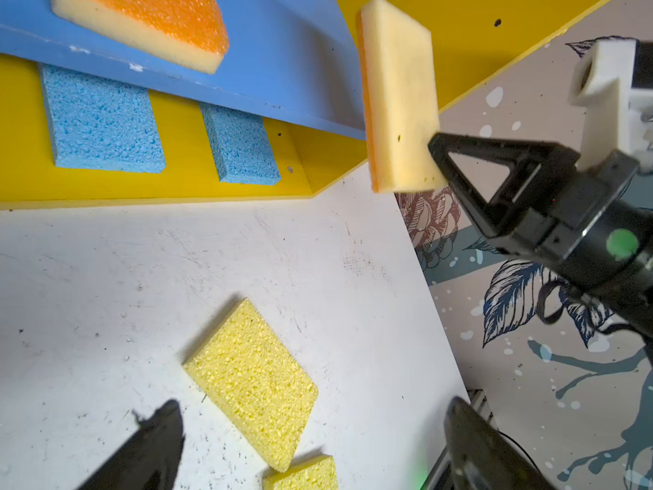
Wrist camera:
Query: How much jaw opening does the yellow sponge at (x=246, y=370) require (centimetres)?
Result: approx. 7.7 centimetres
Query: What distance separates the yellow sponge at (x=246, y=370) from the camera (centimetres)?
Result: approx. 26.6 centimetres
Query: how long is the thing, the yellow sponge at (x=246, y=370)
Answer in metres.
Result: approx. 0.120 metres
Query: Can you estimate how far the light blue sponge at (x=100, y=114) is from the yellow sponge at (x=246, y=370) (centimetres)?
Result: approx. 22.8 centimetres
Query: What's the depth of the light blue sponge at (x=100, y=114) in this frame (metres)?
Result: approx. 0.241 metres
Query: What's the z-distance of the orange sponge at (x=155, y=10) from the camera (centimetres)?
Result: approx. 13.2 centimetres
